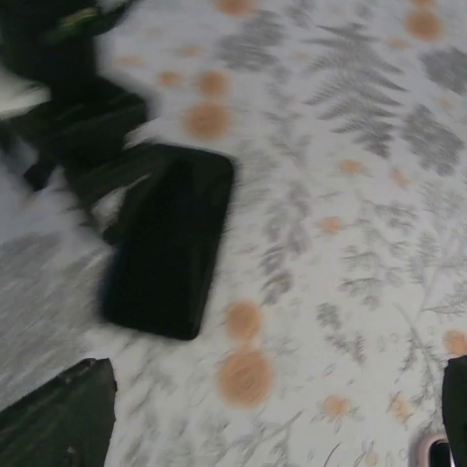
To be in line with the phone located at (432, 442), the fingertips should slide 10.8cm right.
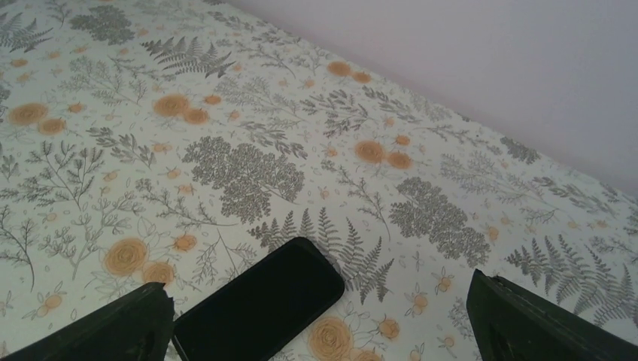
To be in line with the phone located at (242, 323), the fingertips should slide 7.4cm left.
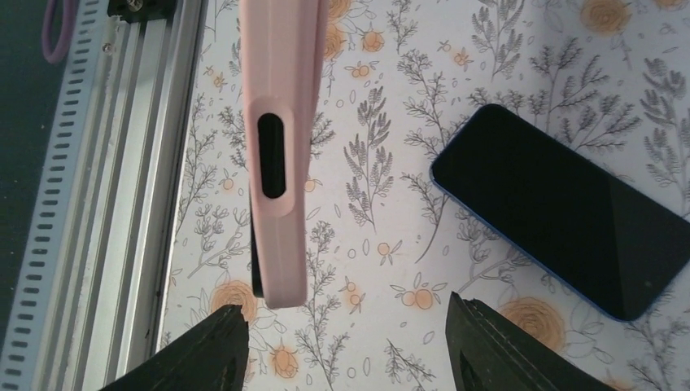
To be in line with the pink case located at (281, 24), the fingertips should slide 1.3cm left.
